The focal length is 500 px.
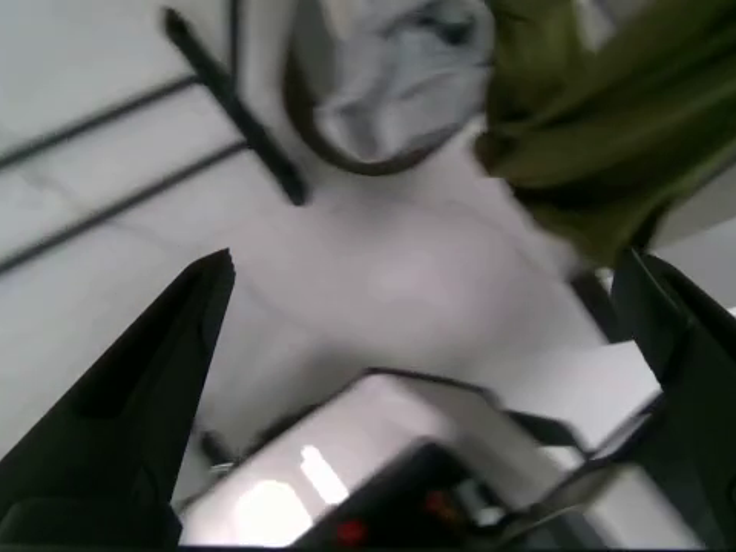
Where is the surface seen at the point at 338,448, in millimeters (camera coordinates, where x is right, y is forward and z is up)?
(-30, 520, -181)

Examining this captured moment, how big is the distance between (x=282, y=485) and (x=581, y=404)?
621 mm

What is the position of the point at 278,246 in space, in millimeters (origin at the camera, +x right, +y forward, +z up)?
(-147, 828, 50)

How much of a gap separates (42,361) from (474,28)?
698mm

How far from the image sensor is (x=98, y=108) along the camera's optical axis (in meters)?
0.815

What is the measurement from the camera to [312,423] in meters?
0.523

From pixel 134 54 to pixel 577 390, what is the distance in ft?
3.222

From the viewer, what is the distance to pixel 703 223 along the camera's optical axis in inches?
27.48

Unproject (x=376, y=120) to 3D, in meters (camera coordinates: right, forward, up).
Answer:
(0.009, 0.463, 0.145)

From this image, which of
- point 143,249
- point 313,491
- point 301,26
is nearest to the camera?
point 313,491

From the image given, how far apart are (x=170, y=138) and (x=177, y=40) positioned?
0.586ft

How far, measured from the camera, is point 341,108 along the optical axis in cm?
47.2

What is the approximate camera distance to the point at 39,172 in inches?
30.12

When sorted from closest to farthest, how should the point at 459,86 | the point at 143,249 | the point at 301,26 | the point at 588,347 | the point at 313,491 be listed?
1. the point at 459,86
2. the point at 313,491
3. the point at 301,26
4. the point at 143,249
5. the point at 588,347

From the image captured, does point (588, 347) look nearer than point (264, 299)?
No

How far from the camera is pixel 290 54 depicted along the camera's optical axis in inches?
30.32

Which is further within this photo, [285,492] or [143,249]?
[143,249]

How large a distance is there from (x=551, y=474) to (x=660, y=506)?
25.5 centimetres

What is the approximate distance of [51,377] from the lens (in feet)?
2.296

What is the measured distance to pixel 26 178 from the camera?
759mm

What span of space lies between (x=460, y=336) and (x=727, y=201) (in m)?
0.453

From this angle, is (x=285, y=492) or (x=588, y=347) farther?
(x=588, y=347)

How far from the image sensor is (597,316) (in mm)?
932
